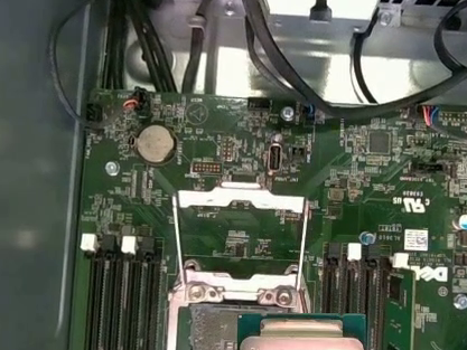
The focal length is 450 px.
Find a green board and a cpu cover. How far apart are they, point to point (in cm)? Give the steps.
Green board: pixel (223, 126), depth: about 24.6 cm
Cpu cover: pixel (224, 197), depth: about 24.1 cm
Difference in the image plane: about 3.9 cm
Depth difference = 24.6 - 24.1 = 0.5 cm
Total distance = sqrt(difference in the image plane^2 + depth difference^2) = sqrt(3.9^2 + 0.5^2) = 3.9 cm
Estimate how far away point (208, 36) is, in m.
0.27
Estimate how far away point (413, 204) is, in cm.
24.6
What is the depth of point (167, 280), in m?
0.24
